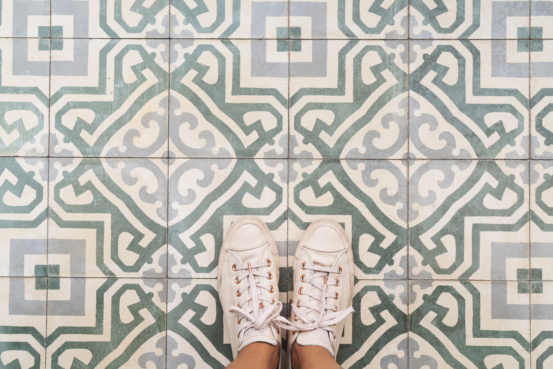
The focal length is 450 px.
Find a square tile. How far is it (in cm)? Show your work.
Position in the image: (354, 209)
Opposite edges: (290, 162), (406, 248)
Span in pixels = √((406 - 290)² + (248 - 162)²) = 144 px
True span ≈ 24.1 cm
Depth = focal length × true span / span in pixels = 450 × 24.1 / 144 = 75.3 cm
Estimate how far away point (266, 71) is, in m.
0.744
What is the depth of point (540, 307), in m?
0.734
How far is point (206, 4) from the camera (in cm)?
74.5
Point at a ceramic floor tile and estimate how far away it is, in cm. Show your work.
Position in the image: (221, 207)
Opposite edges: (170, 243), (286, 164)
Span in pixels = √((286 - 170)² + (243 - 164)²) = 140 px
True span ≈ 23.4 cm
Depth = focal length × true span / span in pixels = 450 × 23.4 / 140 = 75.2 cm
